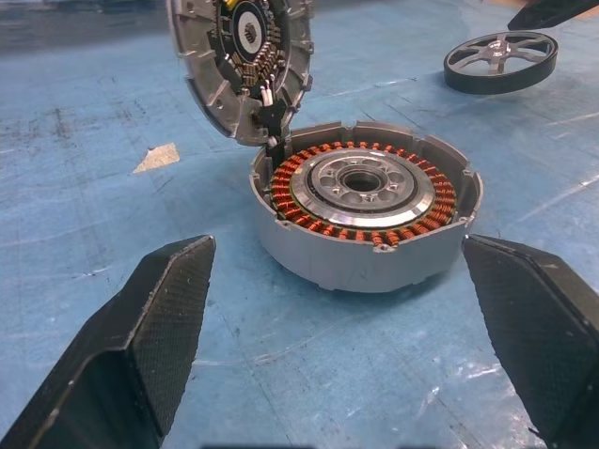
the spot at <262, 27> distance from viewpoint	6.3 inches.
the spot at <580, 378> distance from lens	2.4 inches.
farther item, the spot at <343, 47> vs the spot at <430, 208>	The spot at <343, 47>.
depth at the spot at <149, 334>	2.6 inches.
